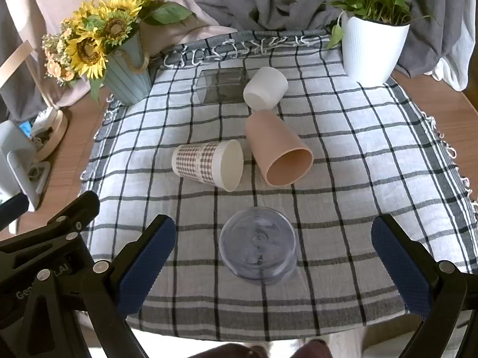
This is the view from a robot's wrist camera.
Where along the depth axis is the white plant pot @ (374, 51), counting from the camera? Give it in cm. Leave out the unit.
40.1
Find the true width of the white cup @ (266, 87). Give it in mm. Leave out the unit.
86
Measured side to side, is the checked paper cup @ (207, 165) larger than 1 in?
Yep
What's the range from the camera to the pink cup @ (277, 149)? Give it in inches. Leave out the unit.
12.0
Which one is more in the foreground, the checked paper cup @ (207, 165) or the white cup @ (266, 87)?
checked paper cup
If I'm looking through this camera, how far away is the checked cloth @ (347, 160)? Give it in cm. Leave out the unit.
36.7
